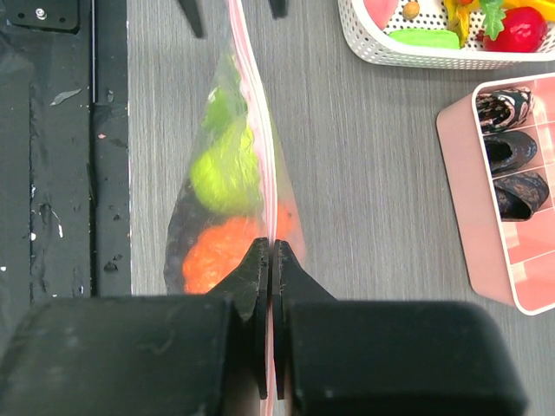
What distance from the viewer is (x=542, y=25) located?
46.9 cm

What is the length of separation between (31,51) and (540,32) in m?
0.652

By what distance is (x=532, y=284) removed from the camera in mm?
502

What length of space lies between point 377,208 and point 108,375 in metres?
0.473

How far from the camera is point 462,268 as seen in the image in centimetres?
50.8

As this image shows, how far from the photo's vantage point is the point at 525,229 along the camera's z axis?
1.684ft

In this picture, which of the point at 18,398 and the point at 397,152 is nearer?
the point at 18,398

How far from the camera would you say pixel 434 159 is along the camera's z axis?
19.90 inches

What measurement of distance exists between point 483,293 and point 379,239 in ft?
0.569

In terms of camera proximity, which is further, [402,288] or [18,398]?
[402,288]

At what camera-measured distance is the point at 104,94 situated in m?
0.407

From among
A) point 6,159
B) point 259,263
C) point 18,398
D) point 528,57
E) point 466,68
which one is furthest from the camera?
point 466,68

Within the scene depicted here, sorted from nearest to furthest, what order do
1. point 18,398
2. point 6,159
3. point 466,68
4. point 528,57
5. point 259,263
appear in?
point 18,398, point 259,263, point 6,159, point 528,57, point 466,68

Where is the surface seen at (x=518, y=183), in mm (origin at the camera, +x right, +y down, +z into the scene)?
(318, -32, 447)

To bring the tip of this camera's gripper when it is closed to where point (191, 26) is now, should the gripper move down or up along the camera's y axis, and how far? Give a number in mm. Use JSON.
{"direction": "up", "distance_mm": 122}

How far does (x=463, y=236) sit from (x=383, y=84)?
0.251 metres

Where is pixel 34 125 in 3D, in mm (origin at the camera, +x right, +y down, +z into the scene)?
(-273, -92, 375)

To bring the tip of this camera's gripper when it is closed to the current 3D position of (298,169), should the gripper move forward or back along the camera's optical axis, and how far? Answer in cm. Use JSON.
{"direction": "forward", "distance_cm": 30.2}

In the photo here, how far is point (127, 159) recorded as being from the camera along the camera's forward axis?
40.9cm

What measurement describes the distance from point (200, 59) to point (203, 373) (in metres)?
0.452

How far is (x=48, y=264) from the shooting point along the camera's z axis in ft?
1.223

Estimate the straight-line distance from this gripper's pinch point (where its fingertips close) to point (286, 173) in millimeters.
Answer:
300

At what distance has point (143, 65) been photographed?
409 mm

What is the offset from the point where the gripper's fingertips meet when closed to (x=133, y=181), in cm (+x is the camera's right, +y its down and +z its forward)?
(-16.9, -4.9, 25.3)

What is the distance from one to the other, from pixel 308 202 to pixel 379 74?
0.216 m

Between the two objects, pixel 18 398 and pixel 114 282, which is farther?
pixel 114 282

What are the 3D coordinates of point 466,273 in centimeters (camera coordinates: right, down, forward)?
(28.3, 10.0, 50.9)
